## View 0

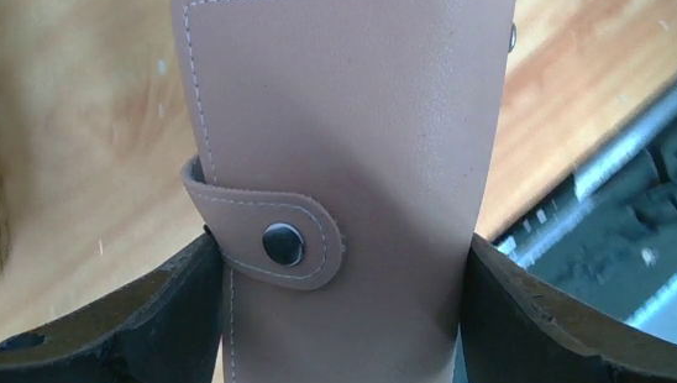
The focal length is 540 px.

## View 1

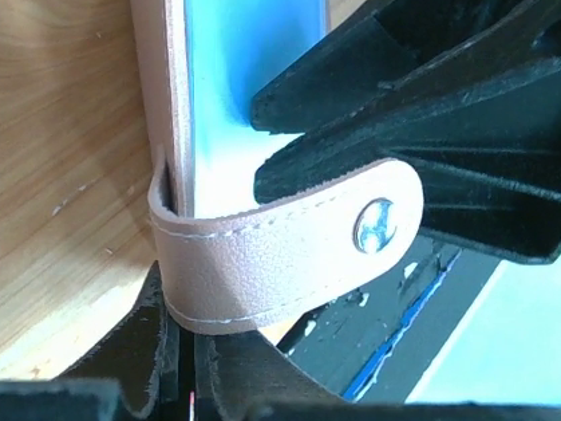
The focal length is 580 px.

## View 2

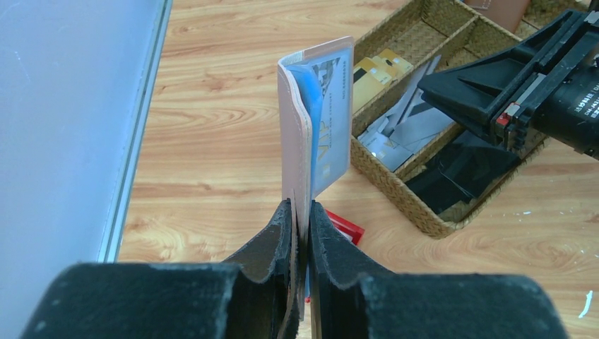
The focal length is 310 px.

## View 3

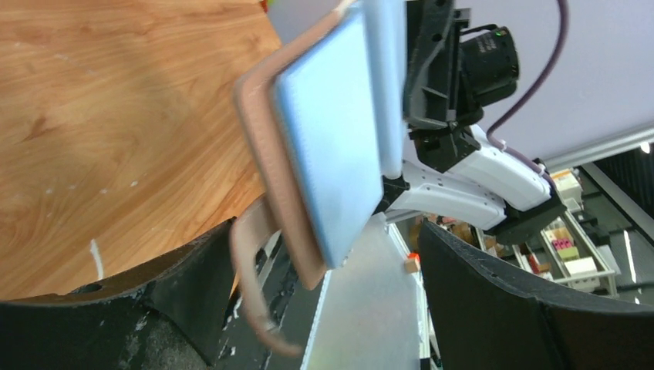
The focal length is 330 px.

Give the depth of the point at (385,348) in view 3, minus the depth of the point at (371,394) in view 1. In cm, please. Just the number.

28.1

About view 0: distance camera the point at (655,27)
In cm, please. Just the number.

27.5

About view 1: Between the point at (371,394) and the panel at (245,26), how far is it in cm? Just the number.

22.3

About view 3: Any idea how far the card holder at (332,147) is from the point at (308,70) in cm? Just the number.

3.1

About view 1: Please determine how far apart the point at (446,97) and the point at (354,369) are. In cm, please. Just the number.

20.4

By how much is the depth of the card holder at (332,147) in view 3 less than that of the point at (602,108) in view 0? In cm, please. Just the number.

16.2

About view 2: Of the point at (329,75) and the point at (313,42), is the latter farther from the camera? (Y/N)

Y

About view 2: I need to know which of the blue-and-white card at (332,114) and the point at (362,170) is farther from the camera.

point at (362,170)

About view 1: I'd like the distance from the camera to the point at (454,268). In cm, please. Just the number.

36.9

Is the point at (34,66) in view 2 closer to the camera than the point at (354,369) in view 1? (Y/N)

N

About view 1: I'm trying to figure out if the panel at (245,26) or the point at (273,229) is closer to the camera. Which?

point at (273,229)

